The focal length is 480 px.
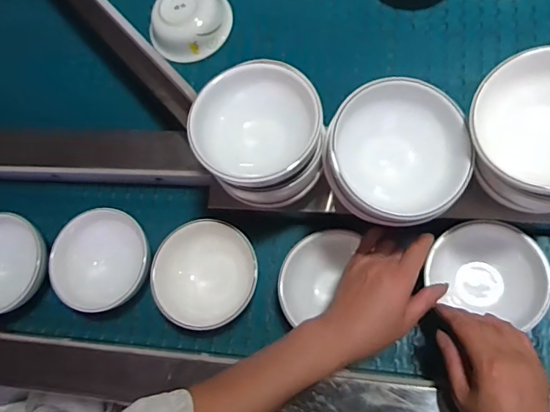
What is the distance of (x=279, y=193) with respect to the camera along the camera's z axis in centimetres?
45.7

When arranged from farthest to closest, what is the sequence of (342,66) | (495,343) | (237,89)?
(342,66) → (237,89) → (495,343)

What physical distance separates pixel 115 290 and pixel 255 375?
0.25 m

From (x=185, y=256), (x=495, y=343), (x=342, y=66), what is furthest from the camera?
(x=342, y=66)

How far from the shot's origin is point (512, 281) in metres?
0.47

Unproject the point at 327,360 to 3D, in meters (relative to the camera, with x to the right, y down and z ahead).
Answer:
(0.044, 0.130, 0.406)

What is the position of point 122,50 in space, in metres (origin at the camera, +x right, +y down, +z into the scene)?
(-0.174, -0.177, 0.553)

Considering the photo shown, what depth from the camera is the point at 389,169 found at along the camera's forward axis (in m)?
0.42

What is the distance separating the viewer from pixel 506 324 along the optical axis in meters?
0.42

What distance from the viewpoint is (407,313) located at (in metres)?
0.43

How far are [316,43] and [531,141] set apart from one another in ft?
1.00

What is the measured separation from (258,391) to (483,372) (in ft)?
0.59

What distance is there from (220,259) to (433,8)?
401 mm

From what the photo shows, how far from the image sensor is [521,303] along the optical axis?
1.502ft

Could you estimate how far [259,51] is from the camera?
2.049 feet

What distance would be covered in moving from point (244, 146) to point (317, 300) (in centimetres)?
18.3

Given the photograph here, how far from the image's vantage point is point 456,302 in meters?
0.48

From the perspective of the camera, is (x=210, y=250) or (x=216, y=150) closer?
(x=216, y=150)

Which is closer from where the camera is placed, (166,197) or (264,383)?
(264,383)

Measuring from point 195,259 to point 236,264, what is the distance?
0.05 meters

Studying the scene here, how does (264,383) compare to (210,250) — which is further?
(210,250)

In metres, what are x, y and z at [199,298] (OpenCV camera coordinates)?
(-0.085, 0.104, 0.544)

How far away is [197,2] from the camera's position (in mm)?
617
